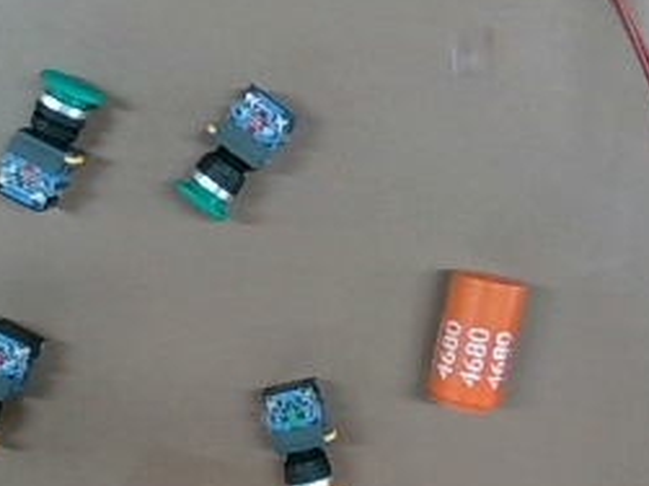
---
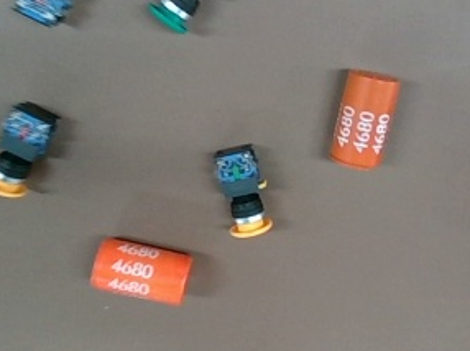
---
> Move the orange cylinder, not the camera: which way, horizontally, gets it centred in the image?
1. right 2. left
2. left
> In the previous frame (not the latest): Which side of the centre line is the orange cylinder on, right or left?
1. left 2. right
2. right
